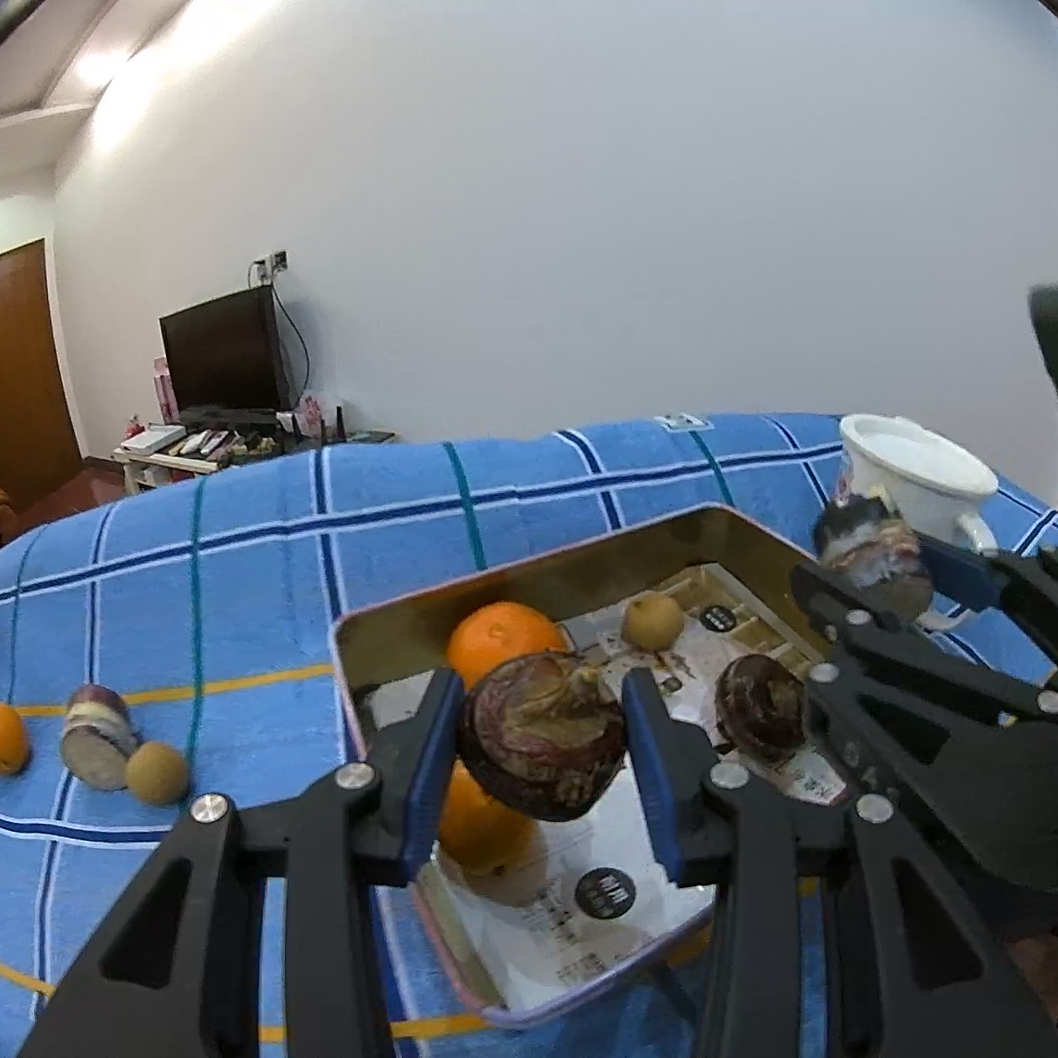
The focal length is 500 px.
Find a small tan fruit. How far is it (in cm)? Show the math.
Location: (654, 623)
Endpoints: (636, 650), (668, 595)
Apparent span = √((668 − 636)² + (650 − 595)²) = 64 px
Real span ≈ 2.8 cm
Depth = focal length × real span / apparent span = 500 × 2.8 / 64 = 21.9 cm
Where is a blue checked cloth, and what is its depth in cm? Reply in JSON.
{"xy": [247, 570], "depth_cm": 22.9}
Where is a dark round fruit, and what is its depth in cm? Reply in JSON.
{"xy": [760, 709], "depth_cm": 15.8}
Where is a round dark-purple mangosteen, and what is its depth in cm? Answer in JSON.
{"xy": [544, 737], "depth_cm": 10.0}
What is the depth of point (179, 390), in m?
1.612
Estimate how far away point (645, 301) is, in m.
1.033
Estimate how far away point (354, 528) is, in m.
0.248
